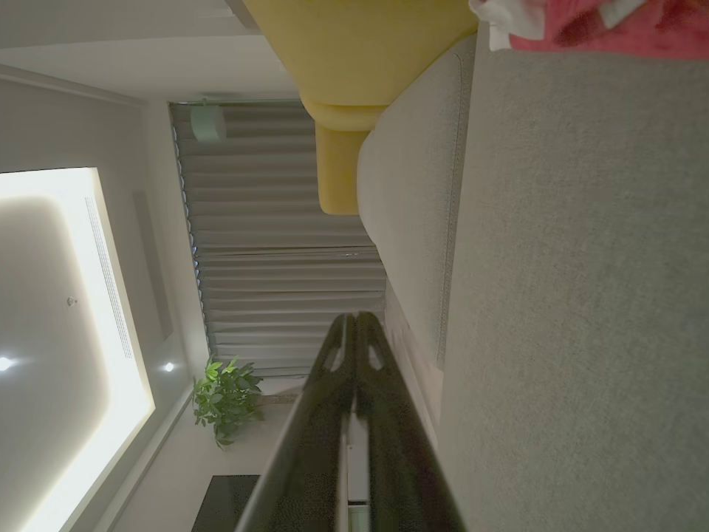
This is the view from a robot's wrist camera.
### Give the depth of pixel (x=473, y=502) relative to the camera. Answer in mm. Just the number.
305

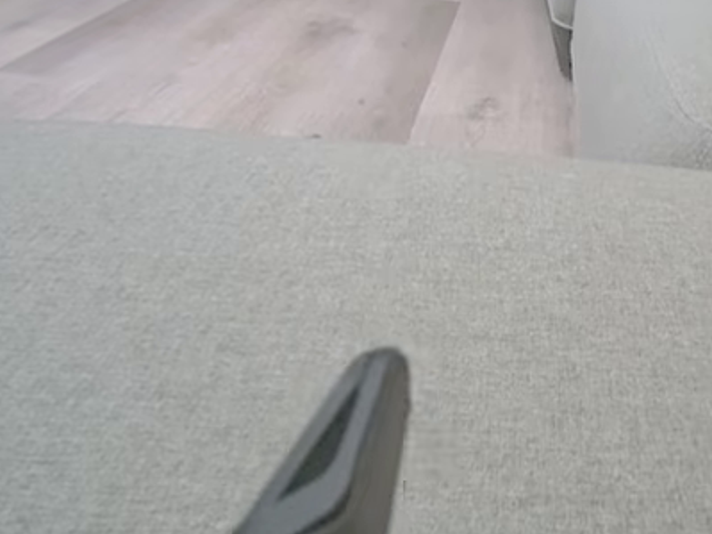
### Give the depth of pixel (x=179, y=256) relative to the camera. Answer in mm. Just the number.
330

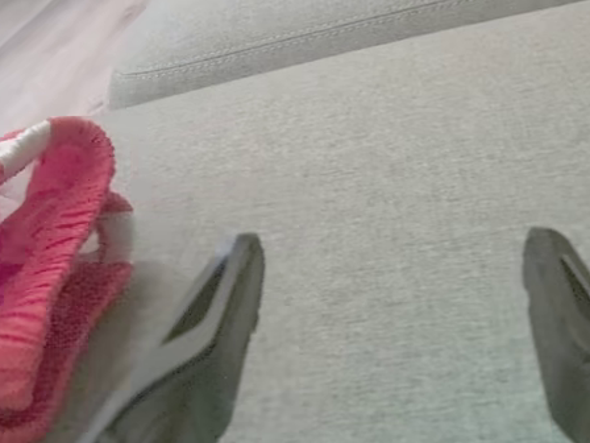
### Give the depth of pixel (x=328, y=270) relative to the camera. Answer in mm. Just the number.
204

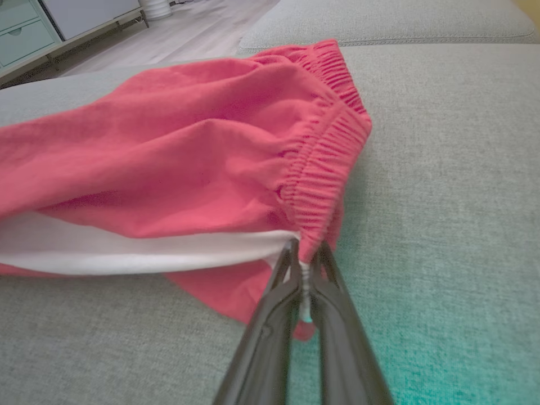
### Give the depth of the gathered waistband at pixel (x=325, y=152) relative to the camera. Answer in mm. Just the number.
103

